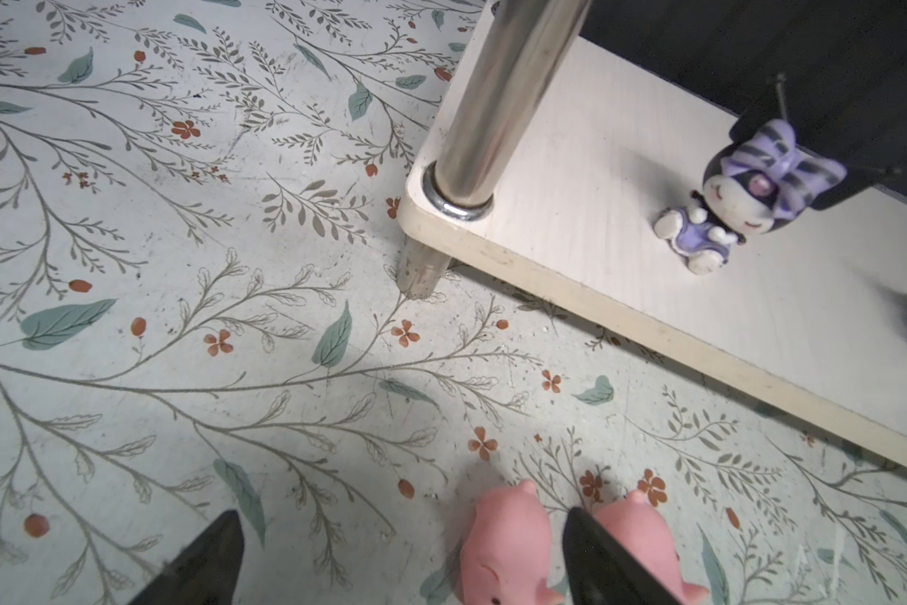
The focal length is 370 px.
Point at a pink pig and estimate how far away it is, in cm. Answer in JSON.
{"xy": [507, 547], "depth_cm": 13.7}
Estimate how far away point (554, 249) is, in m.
0.152
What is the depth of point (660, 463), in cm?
19.7
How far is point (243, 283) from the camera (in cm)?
18.1
